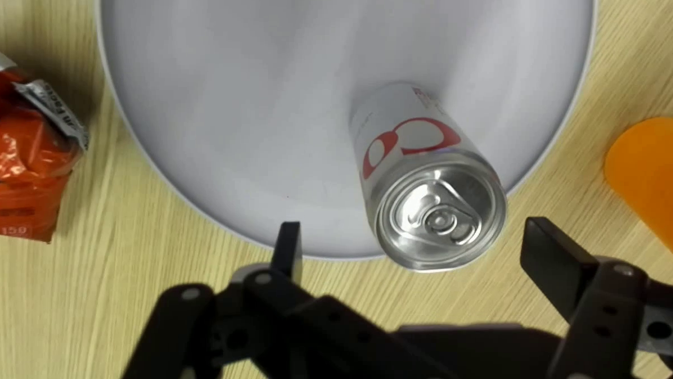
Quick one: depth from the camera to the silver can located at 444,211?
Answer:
163 mm or so.
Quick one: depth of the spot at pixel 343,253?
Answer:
295 mm or so.
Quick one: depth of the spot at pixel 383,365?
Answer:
74 mm or so.
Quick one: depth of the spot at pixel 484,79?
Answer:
243 mm or so.
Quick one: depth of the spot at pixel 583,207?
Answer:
294 mm or so.
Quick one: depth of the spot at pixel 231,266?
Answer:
313 mm or so.
